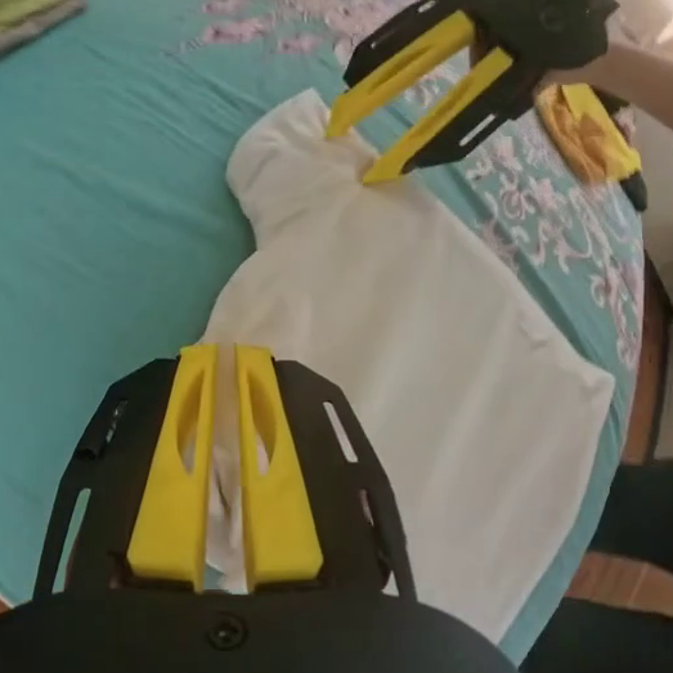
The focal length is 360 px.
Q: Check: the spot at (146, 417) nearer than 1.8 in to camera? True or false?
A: false
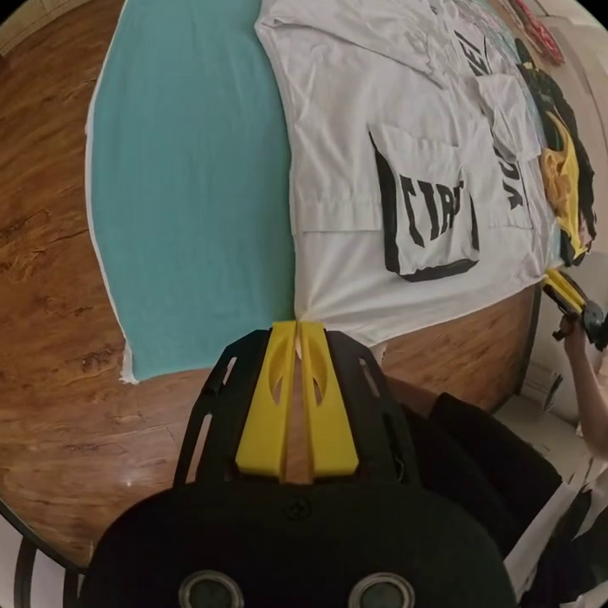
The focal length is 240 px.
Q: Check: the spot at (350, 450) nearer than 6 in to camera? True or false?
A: true
